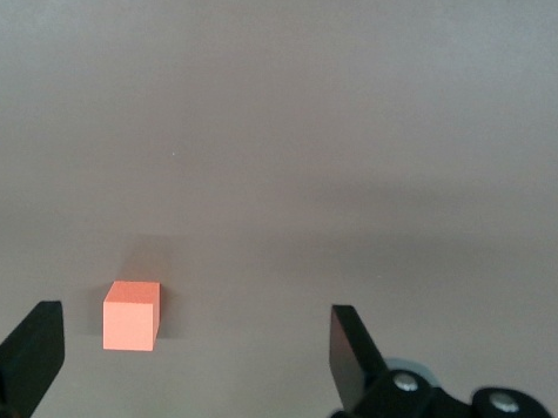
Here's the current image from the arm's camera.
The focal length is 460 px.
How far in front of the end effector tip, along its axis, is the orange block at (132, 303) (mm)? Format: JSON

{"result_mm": 370}

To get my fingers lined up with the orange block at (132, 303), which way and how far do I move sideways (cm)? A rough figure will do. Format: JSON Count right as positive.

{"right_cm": -11}

